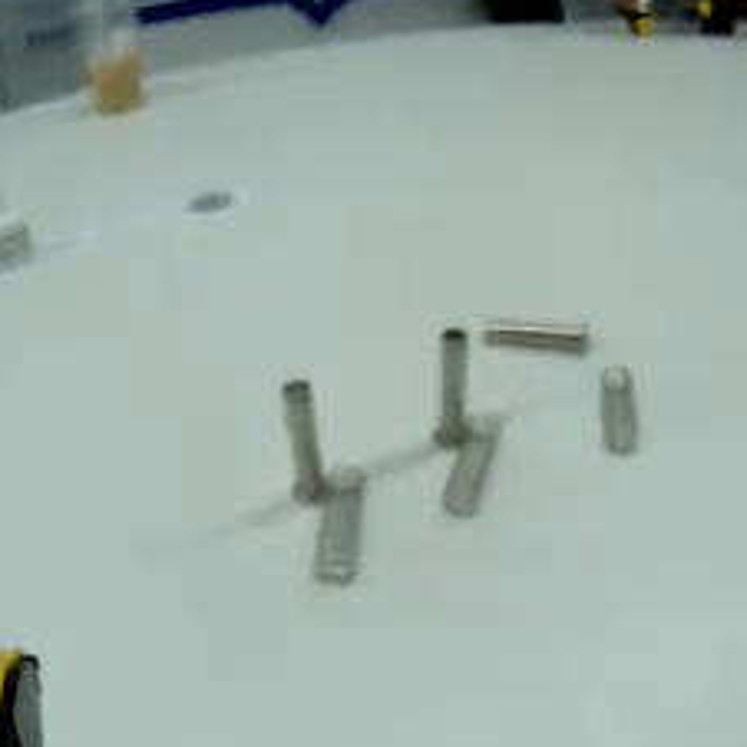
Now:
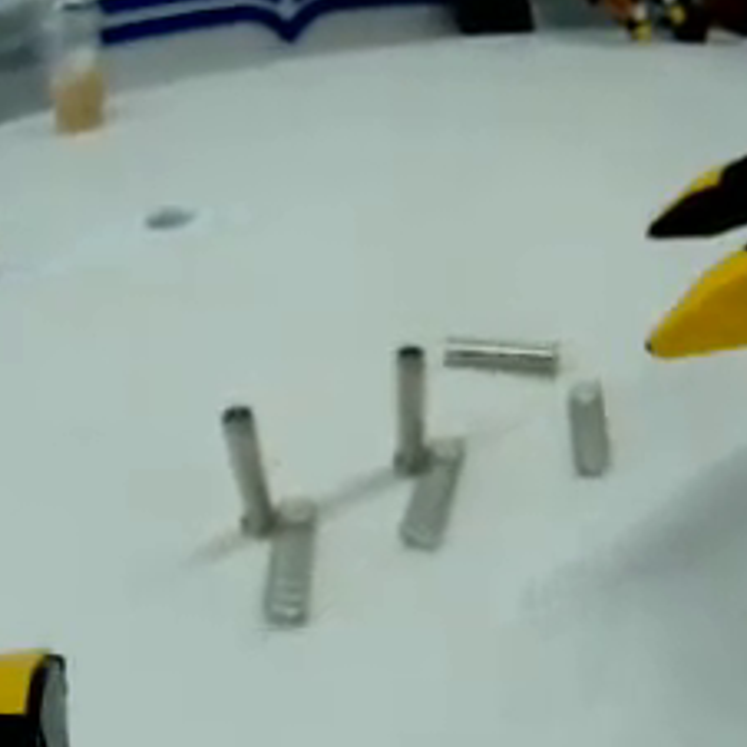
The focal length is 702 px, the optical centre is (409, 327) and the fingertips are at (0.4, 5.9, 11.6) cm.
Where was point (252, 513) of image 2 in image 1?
[304, 481]
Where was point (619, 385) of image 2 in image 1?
[646, 369]
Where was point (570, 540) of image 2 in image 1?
[599, 513]
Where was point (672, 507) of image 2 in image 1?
[697, 486]
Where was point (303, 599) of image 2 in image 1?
[350, 562]
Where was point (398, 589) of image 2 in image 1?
[439, 556]
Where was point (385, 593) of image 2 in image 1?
[426, 559]
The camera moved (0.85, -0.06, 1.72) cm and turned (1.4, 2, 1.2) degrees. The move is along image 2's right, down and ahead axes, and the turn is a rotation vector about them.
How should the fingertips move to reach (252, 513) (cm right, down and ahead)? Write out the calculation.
In image 1: (304, 481)
Lens distortion: too large to triangulate
Depth by eye ≈ 26.1 cm
Right of the camera ≈ -6.1 cm
Down from the camera ≈ 7.3 cm
Offset = (right, down, depth) - fingertips = (-6.1, 7.3, 26.1) - (0.4, 5.9, 11.6) = (-6.5, 1.4, 14.5) cm
Between the fingers? no
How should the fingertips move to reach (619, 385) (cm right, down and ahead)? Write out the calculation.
In image 1: (646, 369)
Lens distortion: small
Corrected for the turn = (646, 369) rotated by (-1.4, -2, -1.2) degrees = (620, 381)
Parallax in y = 381 - 385 = -4 px, too small to triangulate
Depth by eye ≈ 34.6 cm
Right of the camera ≈ 10.7 cm
Down from the camera ≈ 3.0 cm
Offset = (right, down, depth) - fingertips = (10.7, 3.0, 34.6) - (0.4, 5.9, 11.6) = (10.3, -2.9, 23.0) cm
Between the fingers? no
